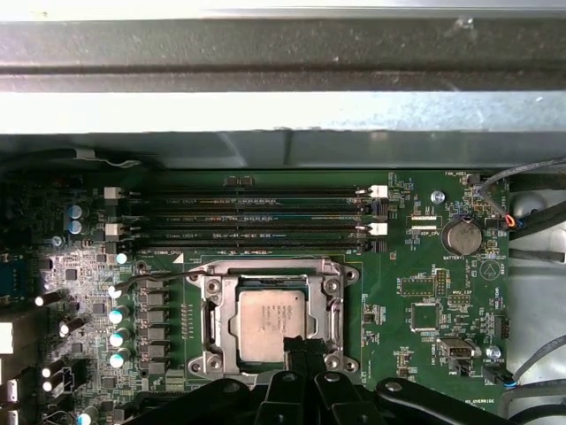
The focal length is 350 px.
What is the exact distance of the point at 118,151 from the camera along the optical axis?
172 millimetres

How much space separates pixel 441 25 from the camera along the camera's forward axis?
57 mm

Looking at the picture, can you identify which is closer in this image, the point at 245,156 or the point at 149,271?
the point at 245,156

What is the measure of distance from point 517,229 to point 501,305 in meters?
0.05

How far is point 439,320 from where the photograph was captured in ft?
0.69

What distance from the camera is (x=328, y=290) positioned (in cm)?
20.4

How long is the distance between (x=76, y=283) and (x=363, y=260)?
17.5 cm

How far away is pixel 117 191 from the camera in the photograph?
19.2cm

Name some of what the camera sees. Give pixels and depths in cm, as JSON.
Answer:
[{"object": "case wall", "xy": [283, 112], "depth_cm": 6.0}, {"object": "cpu cover", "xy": [271, 269], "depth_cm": 20.9}, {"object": "motherboard", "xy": [416, 292], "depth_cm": 21.1}]

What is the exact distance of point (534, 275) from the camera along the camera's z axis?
0.738ft

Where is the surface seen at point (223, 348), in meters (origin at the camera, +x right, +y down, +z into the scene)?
(-0.035, 0.077, 0.204)

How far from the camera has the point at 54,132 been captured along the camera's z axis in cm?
6.0

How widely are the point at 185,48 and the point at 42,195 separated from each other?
200mm

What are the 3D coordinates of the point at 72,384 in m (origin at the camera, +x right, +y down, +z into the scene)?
(-0.124, 0.098, 0.203)

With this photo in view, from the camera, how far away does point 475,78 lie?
0.06 meters

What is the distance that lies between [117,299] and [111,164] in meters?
0.08

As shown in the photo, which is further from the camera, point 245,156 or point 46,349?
point 46,349

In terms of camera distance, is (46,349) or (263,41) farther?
(46,349)
